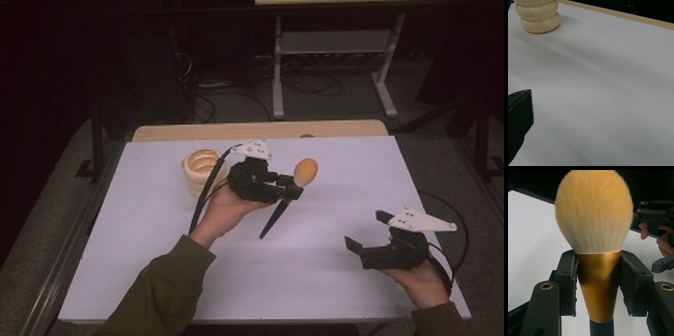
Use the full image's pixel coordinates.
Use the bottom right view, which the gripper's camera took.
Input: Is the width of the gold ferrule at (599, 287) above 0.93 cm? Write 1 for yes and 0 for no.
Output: 1
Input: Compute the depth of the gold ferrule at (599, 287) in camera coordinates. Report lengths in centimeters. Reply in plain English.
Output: In this image, the depth of the gold ferrule at (599, 287) is roughly 8.4 cm.
